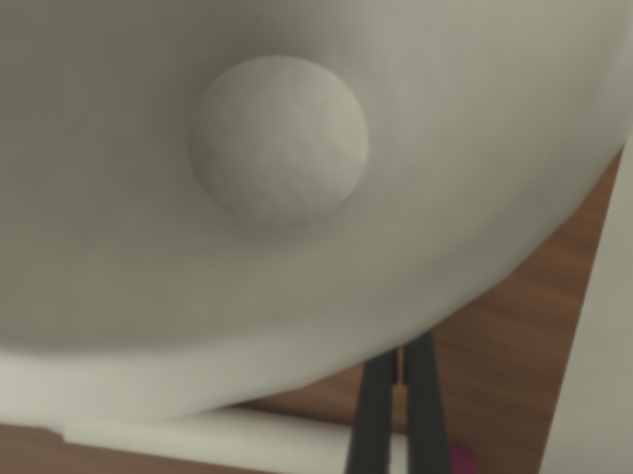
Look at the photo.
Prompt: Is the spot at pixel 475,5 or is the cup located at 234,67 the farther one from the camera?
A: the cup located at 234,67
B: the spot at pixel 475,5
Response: A: the cup located at 234,67

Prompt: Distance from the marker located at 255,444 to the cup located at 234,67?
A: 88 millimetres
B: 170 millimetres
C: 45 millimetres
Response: A: 88 millimetres

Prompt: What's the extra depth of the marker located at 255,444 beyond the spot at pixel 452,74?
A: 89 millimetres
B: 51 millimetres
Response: B: 51 millimetres

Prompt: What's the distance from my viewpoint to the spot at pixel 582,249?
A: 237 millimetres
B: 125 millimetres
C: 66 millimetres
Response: B: 125 millimetres

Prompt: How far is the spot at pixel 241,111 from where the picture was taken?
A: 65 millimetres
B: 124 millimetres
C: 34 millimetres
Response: B: 124 millimetres

